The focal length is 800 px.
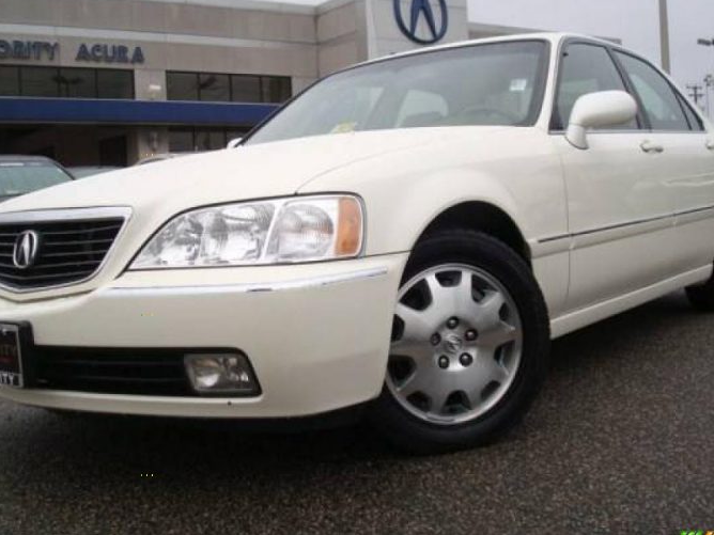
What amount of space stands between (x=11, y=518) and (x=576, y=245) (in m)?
2.18

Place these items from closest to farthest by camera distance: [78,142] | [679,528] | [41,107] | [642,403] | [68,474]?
[679,528] < [68,474] < [642,403] < [41,107] < [78,142]

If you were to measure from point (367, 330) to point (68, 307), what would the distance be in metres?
0.84

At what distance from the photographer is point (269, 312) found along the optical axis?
2.07m

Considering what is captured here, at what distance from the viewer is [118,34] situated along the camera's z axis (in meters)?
27.9

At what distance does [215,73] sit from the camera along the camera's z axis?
3009 centimetres

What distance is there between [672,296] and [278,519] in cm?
408

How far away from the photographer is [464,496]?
7.49ft

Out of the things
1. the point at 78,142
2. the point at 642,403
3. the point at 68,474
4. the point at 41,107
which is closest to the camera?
the point at 68,474

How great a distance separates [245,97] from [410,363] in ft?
96.8

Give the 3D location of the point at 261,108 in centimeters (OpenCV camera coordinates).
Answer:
(-339, -565, 2829)

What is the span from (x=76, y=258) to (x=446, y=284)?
1139mm

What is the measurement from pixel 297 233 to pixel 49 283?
2.54ft

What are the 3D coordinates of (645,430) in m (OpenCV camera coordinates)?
(1.00, 0.57, 2.77)

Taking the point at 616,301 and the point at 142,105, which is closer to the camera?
the point at 616,301

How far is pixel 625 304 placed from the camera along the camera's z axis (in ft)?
11.7

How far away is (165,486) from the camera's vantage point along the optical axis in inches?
96.4

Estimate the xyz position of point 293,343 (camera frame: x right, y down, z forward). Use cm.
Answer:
(-17, 20, 210)

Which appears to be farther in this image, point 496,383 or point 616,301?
point 616,301

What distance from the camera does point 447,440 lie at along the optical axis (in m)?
2.53

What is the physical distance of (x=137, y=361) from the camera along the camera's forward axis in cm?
219

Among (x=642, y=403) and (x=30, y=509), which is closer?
(x=30, y=509)

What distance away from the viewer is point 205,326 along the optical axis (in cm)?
210
